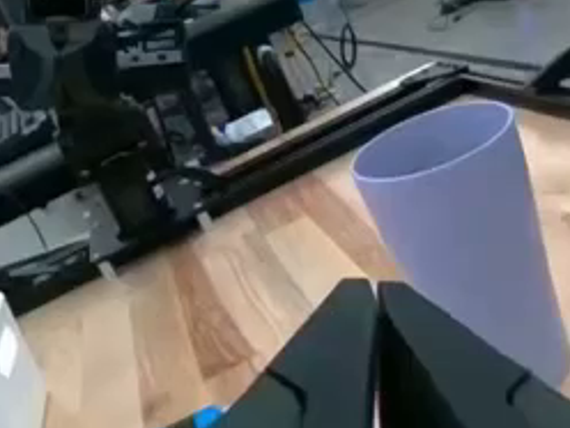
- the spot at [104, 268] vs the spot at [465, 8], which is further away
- the spot at [465, 8]
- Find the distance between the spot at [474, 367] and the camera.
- approx. 0.077 m
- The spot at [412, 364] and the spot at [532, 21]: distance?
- approx. 4.251 m
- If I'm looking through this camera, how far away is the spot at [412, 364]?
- approx. 0.082 m
